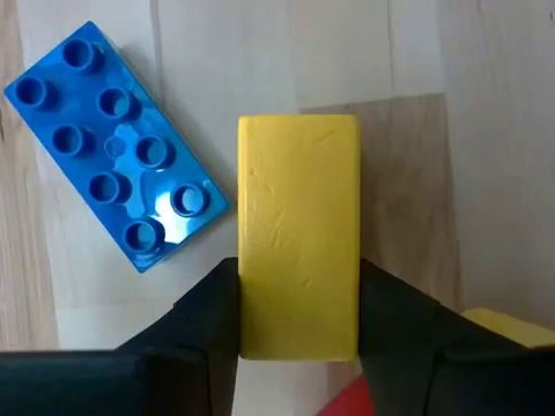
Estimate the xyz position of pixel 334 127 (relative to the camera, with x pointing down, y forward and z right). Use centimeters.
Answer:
(-1.9, 8.7, 1.3)

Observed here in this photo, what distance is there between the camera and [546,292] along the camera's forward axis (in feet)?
0.40

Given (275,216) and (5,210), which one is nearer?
(275,216)

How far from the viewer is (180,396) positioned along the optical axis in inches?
1.91

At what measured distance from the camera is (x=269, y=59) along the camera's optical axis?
0.12 metres

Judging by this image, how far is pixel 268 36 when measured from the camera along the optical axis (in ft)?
0.38

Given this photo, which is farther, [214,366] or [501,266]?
[501,266]

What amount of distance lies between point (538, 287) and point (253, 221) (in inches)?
3.77

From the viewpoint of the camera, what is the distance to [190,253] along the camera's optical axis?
117 millimetres

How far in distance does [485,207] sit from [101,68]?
0.12 m

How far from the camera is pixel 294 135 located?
0.09m

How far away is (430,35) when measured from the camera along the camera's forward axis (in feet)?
0.38

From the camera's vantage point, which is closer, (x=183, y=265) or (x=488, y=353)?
(x=488, y=353)

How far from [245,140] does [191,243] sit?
0.04 metres

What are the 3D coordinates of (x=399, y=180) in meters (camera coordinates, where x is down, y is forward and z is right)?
(-0.008, 0.118, 0.038)

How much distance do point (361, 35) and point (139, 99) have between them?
0.07m

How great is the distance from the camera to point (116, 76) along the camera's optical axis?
3.82 inches
